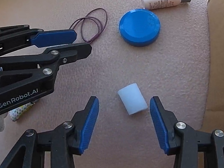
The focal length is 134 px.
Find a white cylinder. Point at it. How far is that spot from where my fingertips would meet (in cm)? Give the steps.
Where the fingertips would meet: at (125, 102), depth: about 12.9 cm
White cylinder: at (132, 101), depth: about 12.7 cm
Ahead = object depth - fingertip depth = 12.7 - 12.9 = -0.2 cm
Right of the fingertips: about 0.7 cm
Down from the fingertips: about -0.1 cm
Straight-line distance = sqrt(ahead^2 + right^2 + down^2) = sqrt((-0.2)^2 + 0.7^2 + (-0.1)^2) = 0.7 cm
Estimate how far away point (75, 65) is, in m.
0.165
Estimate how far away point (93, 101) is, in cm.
10.6
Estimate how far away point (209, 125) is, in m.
0.098
